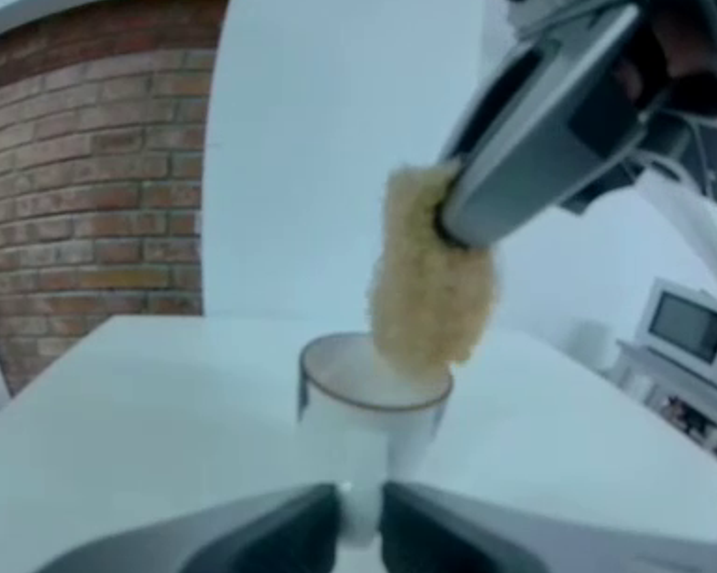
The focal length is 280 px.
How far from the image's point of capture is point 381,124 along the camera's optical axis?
0.412m

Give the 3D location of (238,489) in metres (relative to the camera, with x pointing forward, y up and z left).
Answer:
(0.129, -0.116, 0.072)

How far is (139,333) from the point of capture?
12.14 inches

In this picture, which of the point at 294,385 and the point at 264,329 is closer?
the point at 294,385

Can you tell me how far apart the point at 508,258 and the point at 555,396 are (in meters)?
0.309

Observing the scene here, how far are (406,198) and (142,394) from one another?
25.5cm

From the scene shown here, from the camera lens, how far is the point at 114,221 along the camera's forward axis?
0.484m

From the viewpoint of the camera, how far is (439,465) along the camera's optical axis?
0.174 m

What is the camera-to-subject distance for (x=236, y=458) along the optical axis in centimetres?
15.3

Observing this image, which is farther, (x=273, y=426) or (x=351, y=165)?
(x=351, y=165)

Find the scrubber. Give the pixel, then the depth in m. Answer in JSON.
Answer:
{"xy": [430, 279], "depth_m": 0.109}

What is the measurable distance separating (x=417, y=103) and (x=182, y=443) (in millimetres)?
521

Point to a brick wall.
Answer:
[34,167]

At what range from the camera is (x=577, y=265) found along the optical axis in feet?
1.902

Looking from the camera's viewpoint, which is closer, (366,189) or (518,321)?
(366,189)

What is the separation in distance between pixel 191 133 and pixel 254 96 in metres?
0.231

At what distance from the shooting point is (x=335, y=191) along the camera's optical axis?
417mm

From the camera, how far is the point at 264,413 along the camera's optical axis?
0.672 ft

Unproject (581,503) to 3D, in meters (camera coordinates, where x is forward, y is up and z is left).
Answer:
(0.137, -0.151, -0.170)

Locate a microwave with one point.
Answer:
(682, 321)
